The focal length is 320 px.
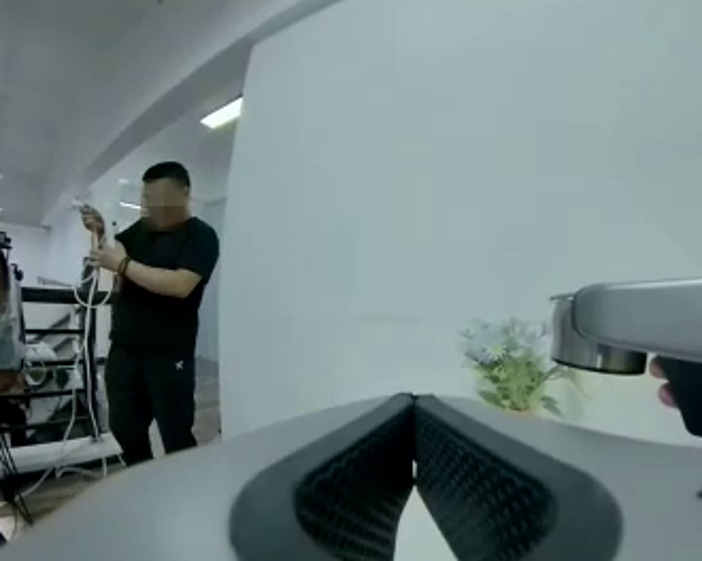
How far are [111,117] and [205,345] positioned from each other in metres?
3.202

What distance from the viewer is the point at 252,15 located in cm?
111.3

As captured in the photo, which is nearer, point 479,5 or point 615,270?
point 615,270

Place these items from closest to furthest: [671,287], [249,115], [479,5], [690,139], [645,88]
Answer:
[671,287], [690,139], [645,88], [479,5], [249,115]

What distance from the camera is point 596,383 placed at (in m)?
0.487

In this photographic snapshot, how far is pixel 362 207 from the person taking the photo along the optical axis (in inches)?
31.44

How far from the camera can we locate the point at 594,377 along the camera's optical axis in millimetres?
490

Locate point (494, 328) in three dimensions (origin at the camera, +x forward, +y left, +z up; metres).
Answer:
(0.608, -0.286, -0.102)

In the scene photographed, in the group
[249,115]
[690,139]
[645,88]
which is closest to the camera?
[690,139]

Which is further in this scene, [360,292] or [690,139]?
[360,292]

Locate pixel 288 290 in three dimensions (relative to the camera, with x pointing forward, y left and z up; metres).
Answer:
(0.944, 0.183, -0.029)

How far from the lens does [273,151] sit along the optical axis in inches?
39.92

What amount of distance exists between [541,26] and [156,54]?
2.388 meters

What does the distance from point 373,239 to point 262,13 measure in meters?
1.124

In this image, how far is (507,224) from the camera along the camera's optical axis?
0.591 metres

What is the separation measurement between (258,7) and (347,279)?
1.260m

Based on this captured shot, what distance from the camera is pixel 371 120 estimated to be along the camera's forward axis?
0.793 m

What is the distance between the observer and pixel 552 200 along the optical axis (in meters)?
0.538

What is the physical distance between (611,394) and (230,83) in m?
1.930

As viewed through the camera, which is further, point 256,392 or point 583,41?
point 256,392

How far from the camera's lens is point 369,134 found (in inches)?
31.28

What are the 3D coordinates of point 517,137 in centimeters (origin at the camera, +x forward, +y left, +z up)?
(57.3, -34.7, 30.1)

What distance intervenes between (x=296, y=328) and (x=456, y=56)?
84.6 centimetres
